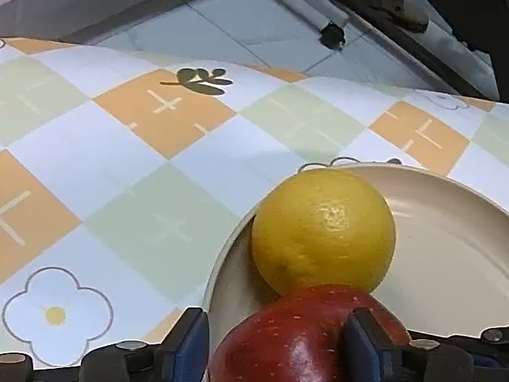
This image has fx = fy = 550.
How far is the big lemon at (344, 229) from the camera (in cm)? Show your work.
Physical span ≈ 5.6 cm
Opposite edges: (251, 233), (395, 228)
Span in the image = √((395 - 251)² + (233 - 228)²) = 144 px
Depth = focal length × physical span / span in the image = 550 × 5.6 / 144 = 21.4 cm
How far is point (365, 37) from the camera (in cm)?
128.1
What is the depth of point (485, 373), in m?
0.100
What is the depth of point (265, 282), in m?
0.214
